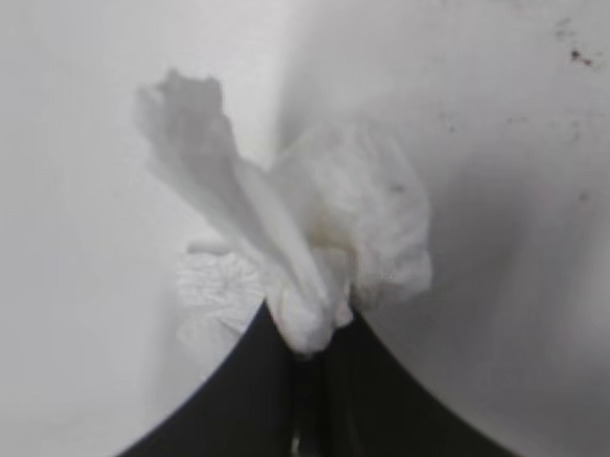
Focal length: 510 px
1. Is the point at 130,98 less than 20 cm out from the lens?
Yes
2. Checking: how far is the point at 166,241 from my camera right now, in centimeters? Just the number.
14
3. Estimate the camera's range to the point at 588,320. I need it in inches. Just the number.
5
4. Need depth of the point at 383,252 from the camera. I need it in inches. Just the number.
5
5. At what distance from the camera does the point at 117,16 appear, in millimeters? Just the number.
118
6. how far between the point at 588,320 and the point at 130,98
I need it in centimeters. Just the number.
13
